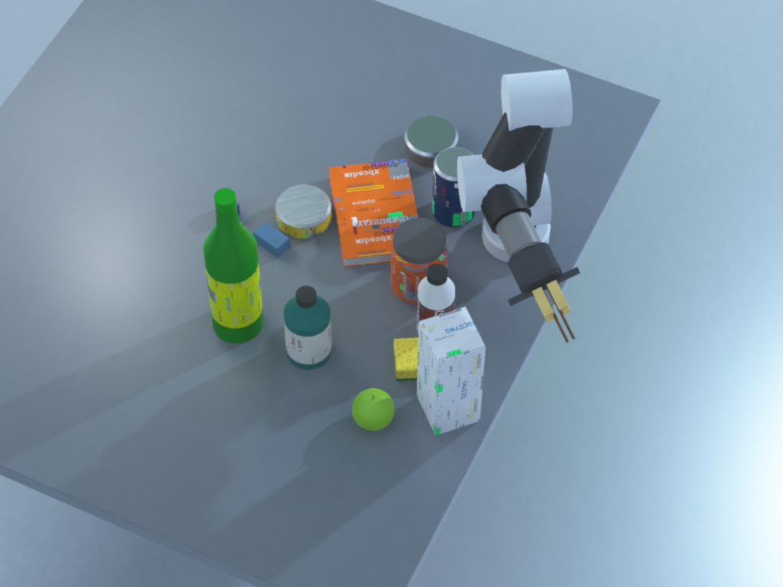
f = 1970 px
1. Under 2.3 m from the camera, the book seen at column 371, row 208?
No.
2. Can you estimate how far the bottle seen at column 232, row 274 is from the surface at column 553, row 330? Measure in m. A rough figure will do.
1.0 m.
3. From this vantage point, how far off is the box seen at column 450, row 371? Measure in m. A rough figure will do.
2.7 m.
4. closer to camera: the surface at column 553, row 330 or the bottle seen at column 232, row 274?
The bottle seen at column 232, row 274.
5. If I'm looking through this camera, how far away is the block seen at column 271, row 239? Measure in m. A rough figure will do.
3.0 m.
